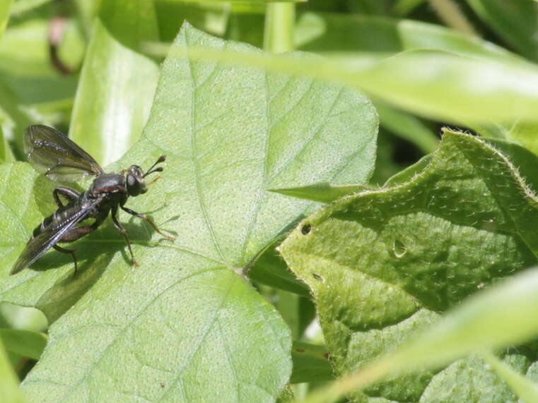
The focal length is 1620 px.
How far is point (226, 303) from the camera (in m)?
0.16
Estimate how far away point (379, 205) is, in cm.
15.8
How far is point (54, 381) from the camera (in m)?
0.16
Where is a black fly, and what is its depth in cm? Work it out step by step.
Position in the image: (80, 201)
Edges: (39, 123), (133, 263)
Apparent size = sqrt((133 - 39)^2 + (263 - 123)^2) = 169 px
True size: about 1.9 cm
Depth = focal length * true size / apparent size = 1620 * 1.9 / 169 = 18.2 cm
